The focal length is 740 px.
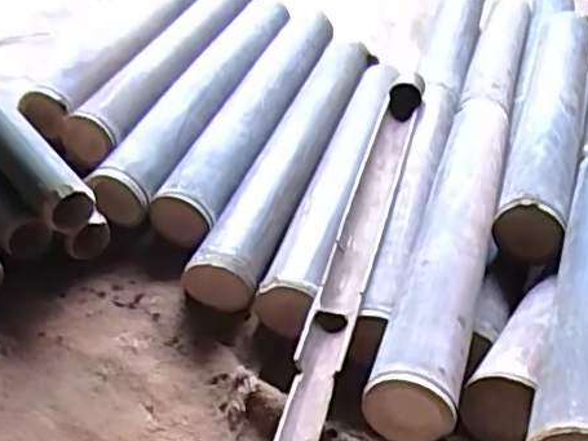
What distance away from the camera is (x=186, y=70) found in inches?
39.10

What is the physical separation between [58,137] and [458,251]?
1.742 ft

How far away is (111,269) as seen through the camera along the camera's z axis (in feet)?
2.63

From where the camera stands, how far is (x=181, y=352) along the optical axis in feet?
2.46

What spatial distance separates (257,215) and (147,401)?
241 mm

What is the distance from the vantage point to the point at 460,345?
0.64m

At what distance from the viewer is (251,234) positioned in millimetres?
799

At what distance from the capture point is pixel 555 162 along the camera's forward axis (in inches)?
32.93

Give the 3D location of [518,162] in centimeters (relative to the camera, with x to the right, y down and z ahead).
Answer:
(25.6, -6.6, 85.7)

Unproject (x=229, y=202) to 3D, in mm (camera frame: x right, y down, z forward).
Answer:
(-74, -21, 848)

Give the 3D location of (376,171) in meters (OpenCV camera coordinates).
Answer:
(0.101, -0.060, 0.917)

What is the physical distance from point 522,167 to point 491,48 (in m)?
0.44

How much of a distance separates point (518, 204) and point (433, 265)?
150mm

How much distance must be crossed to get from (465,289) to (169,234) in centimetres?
34.2

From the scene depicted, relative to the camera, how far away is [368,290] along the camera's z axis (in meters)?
0.74

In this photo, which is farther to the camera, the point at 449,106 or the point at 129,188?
the point at 449,106

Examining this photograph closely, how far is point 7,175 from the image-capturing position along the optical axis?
775mm

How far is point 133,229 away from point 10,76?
1.218 ft

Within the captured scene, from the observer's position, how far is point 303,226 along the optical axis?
80.5cm

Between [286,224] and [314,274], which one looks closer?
[314,274]

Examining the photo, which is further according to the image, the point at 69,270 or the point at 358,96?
the point at 358,96

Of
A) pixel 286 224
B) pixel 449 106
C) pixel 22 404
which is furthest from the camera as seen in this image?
pixel 449 106

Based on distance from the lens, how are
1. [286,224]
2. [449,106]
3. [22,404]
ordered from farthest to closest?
[449,106]
[286,224]
[22,404]
